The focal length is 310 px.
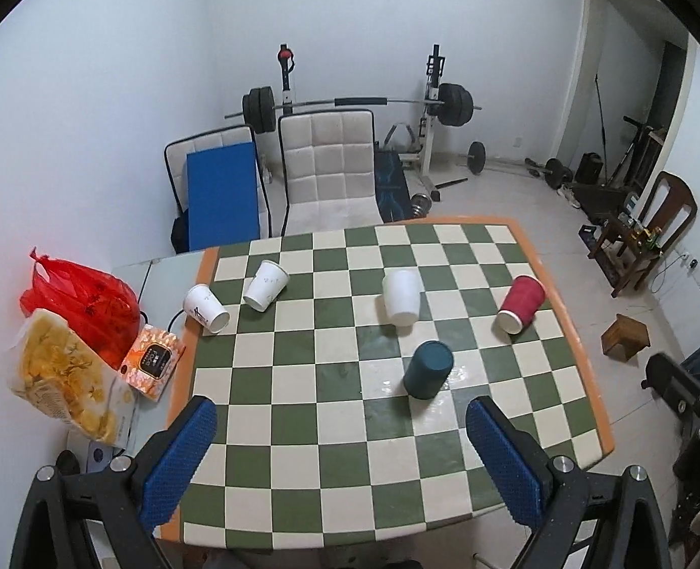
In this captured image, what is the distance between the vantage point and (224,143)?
1106mm

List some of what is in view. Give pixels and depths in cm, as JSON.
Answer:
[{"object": "white cup", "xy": [401, 297], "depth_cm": 57.2}, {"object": "red ribbed cup", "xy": [521, 304], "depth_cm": 55.6}, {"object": "dark teal cup", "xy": [428, 370], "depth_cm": 43.7}, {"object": "green-and-cream checkered table", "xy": [287, 450], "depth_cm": 44.5}]

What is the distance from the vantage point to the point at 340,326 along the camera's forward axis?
60.4cm

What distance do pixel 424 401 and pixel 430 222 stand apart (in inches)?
19.42

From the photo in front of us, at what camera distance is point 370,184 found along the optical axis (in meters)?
1.357

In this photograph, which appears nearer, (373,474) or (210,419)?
(210,419)

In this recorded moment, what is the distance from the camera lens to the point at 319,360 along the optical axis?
55.6 centimetres

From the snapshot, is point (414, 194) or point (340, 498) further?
point (414, 194)

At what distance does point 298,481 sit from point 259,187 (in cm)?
115.2

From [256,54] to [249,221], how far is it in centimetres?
142.1

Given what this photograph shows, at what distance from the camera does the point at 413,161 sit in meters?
2.378

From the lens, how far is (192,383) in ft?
1.698

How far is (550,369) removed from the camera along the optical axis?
1.738 ft

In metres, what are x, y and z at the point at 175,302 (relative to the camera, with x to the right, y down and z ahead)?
(-0.408, 0.036, 0.646)

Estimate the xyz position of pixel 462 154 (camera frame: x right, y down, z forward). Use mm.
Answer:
(1017, -1185, 2505)

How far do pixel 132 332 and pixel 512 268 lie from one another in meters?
0.916

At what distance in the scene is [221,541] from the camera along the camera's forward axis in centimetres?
33.1

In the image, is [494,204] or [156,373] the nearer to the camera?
[156,373]
